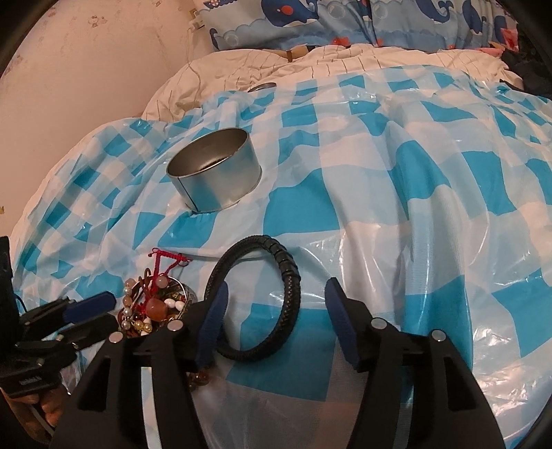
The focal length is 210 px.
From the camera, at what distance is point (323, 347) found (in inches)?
3.79

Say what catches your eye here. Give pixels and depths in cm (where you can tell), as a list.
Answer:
- white quilt (310, 65): 57.6 cm
- checked sheet (414, 207): 10.6 cm
- small round metal lid (261, 85)
- black braided bracelet (261, 296)

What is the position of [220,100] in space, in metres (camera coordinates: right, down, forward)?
(-0.128, -0.297, 0.402)

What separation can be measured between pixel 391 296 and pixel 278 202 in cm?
11.2

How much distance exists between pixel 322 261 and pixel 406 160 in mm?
95

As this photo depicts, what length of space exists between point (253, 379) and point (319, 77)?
69.2 centimetres

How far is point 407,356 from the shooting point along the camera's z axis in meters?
0.058

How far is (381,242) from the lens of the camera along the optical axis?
120mm

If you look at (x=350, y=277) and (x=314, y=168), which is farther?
(x=314, y=168)

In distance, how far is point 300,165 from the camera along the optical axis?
7.21 inches

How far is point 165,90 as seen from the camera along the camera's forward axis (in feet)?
1.998

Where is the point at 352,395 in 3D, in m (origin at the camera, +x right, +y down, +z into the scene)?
(0.035, 0.076, 0.072)

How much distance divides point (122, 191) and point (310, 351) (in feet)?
1.174

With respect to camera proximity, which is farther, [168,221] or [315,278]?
[168,221]

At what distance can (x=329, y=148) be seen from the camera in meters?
0.186

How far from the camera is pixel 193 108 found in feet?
2.164

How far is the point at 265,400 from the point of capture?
8.1 centimetres

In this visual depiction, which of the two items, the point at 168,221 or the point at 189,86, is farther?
the point at 189,86
